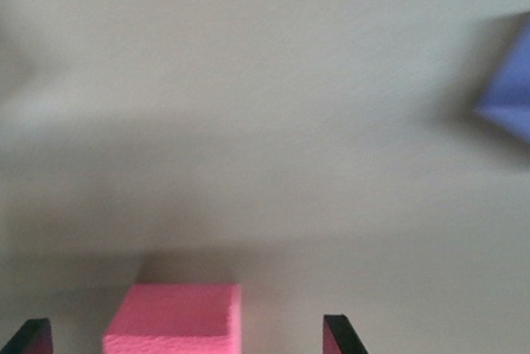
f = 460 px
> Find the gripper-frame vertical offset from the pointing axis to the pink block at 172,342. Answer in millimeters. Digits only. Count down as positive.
22
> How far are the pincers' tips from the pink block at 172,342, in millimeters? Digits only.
36
